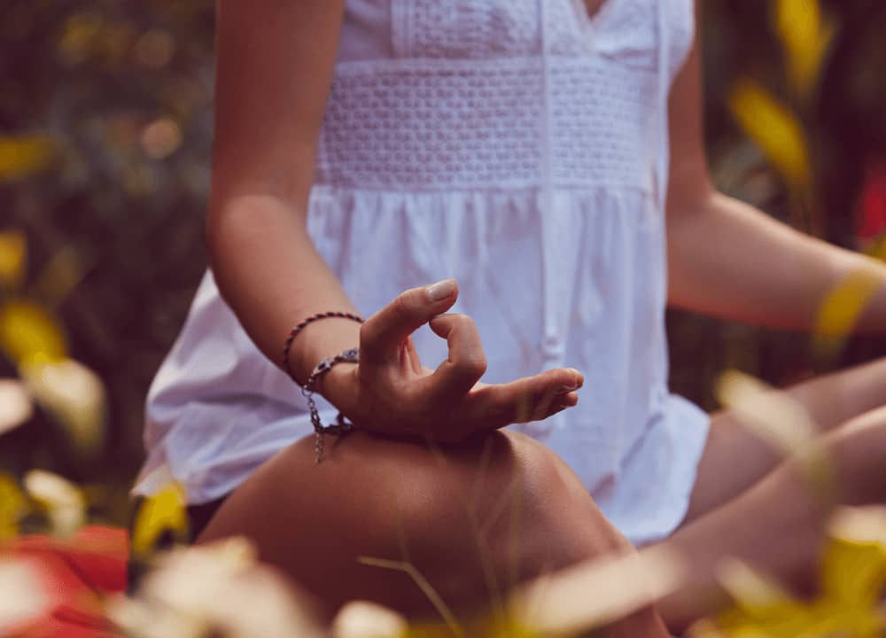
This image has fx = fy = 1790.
Prompt: If you measured straight from the blurred leaf at <778, 425> to the silver chain bracelet at <313, 406> with a ruler, what would you get?
Response: 0.41 metres.

Prompt: If you measured straight from point <263, 206> to point <229, 470> with a ruler, what would you get?
Response: 0.19 metres.

Prompt: If you measured straight from point <535, 35> to point <182, 409> with a ruler, what would you get?
Response: 0.39 metres.

Prompt: Which lies at a shorter distance from the camera: the blurred leaf at <778, 425> or the silver chain bracelet at <313, 406>?
Response: The blurred leaf.

